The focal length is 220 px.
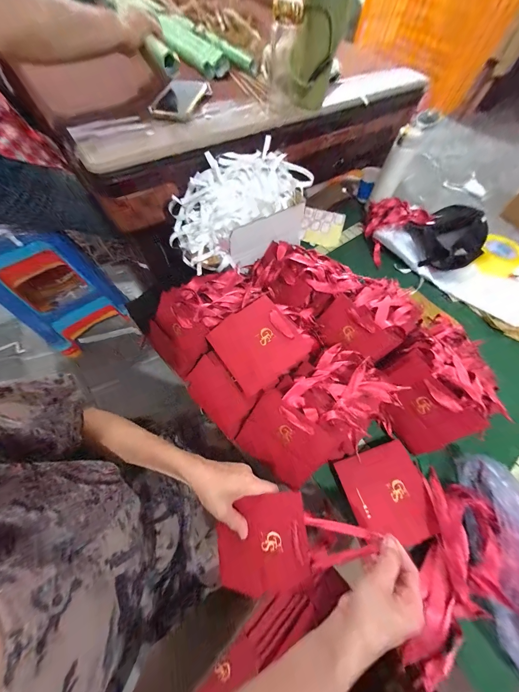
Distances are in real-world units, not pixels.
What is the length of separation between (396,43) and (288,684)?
2545 millimetres

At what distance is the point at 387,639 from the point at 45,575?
336 millimetres

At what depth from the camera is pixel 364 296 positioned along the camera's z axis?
458 millimetres

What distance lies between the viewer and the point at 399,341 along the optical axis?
452mm

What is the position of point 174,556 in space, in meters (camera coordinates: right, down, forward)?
(-0.161, 0.399, 0.426)

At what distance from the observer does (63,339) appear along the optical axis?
2.998 feet

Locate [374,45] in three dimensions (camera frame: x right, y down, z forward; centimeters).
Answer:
(69.7, -181.6, 135.7)

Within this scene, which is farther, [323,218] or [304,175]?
[323,218]

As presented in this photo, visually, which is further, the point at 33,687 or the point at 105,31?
the point at 105,31

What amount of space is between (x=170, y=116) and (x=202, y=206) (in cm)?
16.9

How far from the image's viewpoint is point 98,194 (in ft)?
1.376

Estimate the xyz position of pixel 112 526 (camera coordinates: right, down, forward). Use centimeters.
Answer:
(-17.2, 21.1, 26.3)

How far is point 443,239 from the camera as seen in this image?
2.045 feet

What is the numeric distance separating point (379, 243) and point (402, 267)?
97mm

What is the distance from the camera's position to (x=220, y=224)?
44.1cm

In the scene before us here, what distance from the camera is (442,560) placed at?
0.335 meters

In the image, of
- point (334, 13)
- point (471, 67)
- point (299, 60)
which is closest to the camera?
point (334, 13)

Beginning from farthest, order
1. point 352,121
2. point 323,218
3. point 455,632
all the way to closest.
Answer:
point 323,218 > point 352,121 > point 455,632

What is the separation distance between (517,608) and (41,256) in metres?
1.262

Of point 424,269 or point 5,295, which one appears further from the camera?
point 5,295

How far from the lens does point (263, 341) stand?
0.408 meters

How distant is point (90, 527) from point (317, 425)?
30.9cm

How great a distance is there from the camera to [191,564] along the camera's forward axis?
419mm
